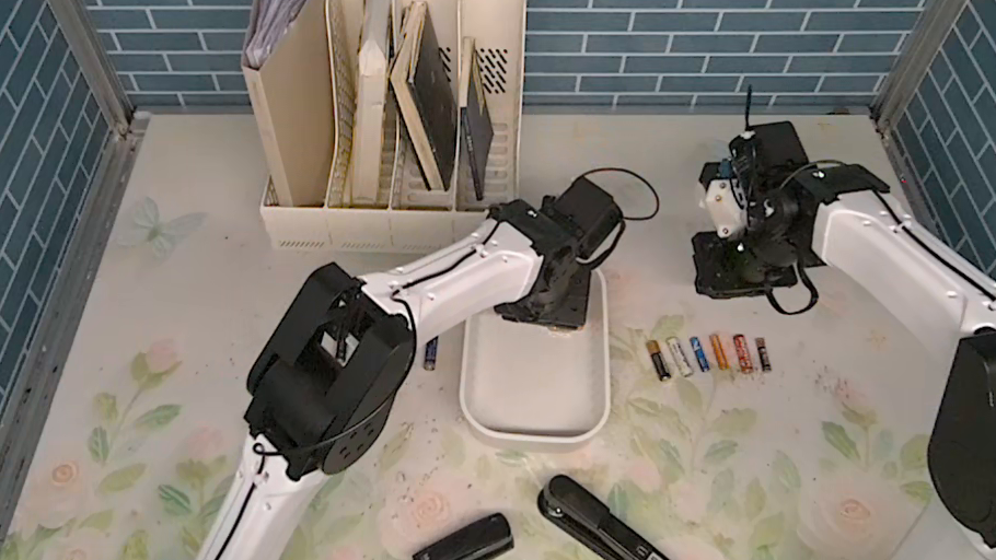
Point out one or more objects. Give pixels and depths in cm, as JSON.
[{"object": "small black stapler", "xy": [489, 537], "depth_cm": 81.2}, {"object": "large black stapler", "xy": [562, 501], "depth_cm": 81.3}, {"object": "black framed tablet board", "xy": [424, 96], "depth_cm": 100.8}, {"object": "dark small notebook", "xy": [477, 131], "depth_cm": 119.1}, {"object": "beige file organizer rack", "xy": [385, 117], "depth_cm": 98.9}]
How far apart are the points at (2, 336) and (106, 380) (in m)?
0.14
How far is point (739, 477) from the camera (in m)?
0.88
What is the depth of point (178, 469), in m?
0.88
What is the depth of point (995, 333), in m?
0.50
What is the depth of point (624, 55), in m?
1.20
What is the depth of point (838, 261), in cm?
63.9
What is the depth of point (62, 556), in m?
0.83
